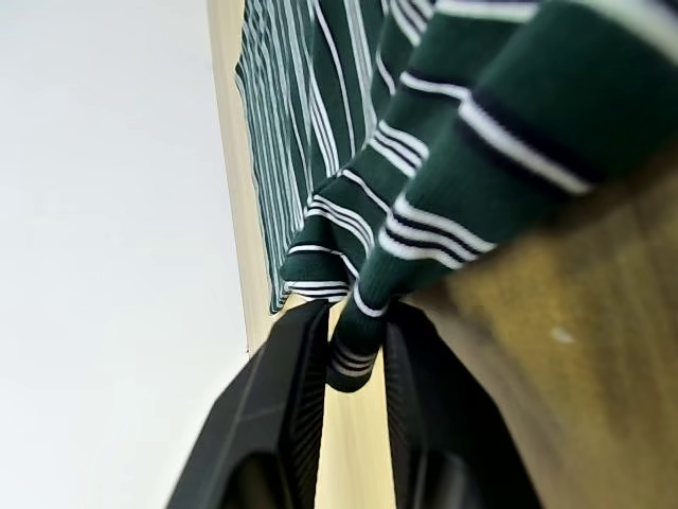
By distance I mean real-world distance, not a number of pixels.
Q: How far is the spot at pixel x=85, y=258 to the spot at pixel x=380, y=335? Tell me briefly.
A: Roughly 715 millimeters.
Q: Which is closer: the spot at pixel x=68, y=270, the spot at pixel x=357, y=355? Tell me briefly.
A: Should be the spot at pixel x=357, y=355.
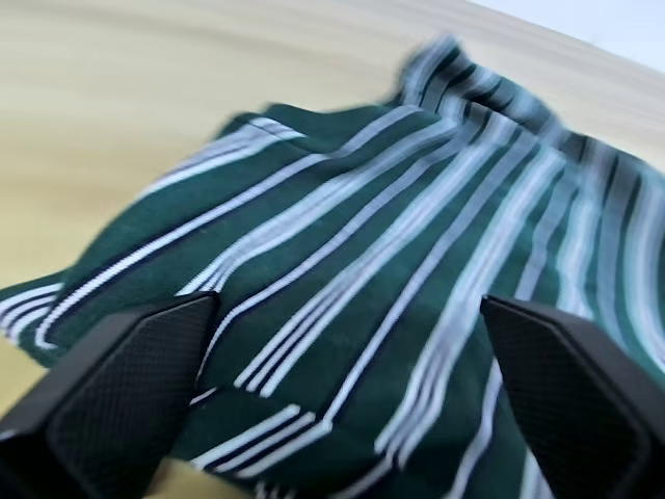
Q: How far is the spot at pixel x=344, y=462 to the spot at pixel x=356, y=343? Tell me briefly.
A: Roughly 35 millimeters.
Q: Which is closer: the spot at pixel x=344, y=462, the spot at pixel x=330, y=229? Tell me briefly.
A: Should be the spot at pixel x=344, y=462.
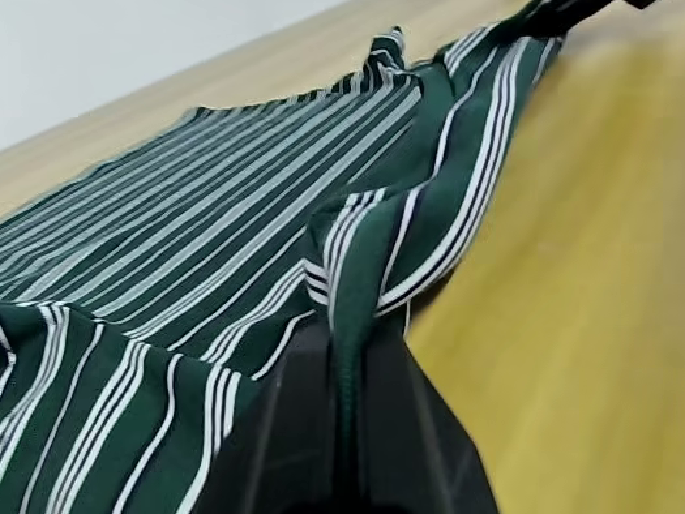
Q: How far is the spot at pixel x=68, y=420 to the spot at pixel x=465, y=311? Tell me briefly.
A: Roughly 132 millimeters.
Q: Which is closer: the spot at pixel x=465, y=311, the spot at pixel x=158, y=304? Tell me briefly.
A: Should be the spot at pixel x=465, y=311.
